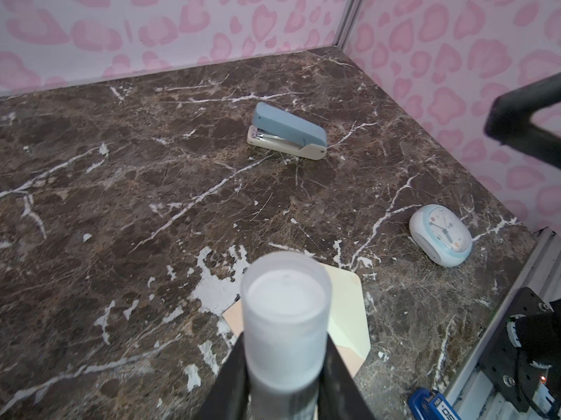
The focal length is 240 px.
**Question:** In Hebrew reading order, which of the blue stapler or the white clock would be read first?
**Answer:** the white clock

**Question:** After rotating the picture a whole turn, is the white clock on the left or right of the blue stapler?
**Answer:** right

**Question:** Treating the image as a 2D array with row 0 at the bottom, is the white clock in a higher-numbered row than the blue stapler?
**Answer:** no

